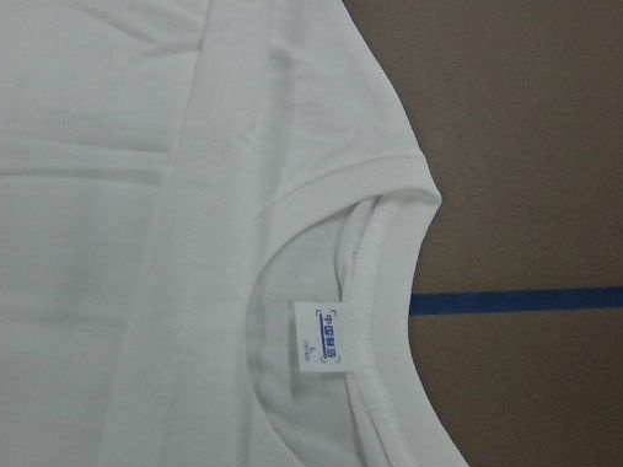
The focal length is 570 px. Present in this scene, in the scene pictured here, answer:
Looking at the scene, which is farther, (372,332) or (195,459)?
(372,332)

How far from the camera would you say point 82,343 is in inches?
9.66

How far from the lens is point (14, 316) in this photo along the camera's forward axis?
0.817 feet

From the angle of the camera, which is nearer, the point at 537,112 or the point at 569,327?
the point at 569,327

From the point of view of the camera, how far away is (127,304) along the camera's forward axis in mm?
254

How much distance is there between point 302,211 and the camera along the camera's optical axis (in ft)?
0.91

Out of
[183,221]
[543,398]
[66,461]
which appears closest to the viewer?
[66,461]

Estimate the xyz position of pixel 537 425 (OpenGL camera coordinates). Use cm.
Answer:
(9.5, -8.1, -24.1)

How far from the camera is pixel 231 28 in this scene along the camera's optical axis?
1.084 feet

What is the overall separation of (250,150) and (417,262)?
10.2cm

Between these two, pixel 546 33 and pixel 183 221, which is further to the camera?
pixel 546 33

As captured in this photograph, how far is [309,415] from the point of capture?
23.4cm

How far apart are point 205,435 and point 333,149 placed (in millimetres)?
152

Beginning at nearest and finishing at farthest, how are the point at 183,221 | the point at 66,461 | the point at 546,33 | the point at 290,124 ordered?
the point at 66,461 → the point at 183,221 → the point at 290,124 → the point at 546,33

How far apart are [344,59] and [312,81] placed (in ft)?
0.08

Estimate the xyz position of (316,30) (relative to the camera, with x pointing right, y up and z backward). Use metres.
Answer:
(0.003, 0.120, -0.333)

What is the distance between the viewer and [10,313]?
24.9cm

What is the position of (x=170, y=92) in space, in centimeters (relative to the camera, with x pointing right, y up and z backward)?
(-7.7, 7.7, -31.0)

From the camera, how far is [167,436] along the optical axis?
0.757 ft

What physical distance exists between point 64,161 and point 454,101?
20.9 centimetres

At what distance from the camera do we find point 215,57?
1.052ft

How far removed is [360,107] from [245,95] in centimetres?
6.3

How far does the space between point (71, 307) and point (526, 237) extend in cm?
21.5
